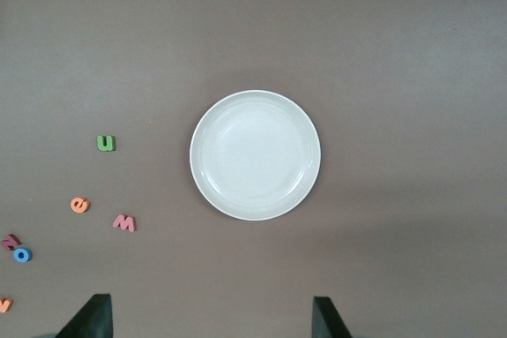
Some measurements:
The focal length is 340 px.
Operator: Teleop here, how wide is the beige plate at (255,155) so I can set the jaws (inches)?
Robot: 7.8 in
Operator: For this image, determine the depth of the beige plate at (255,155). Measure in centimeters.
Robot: 53.6 cm
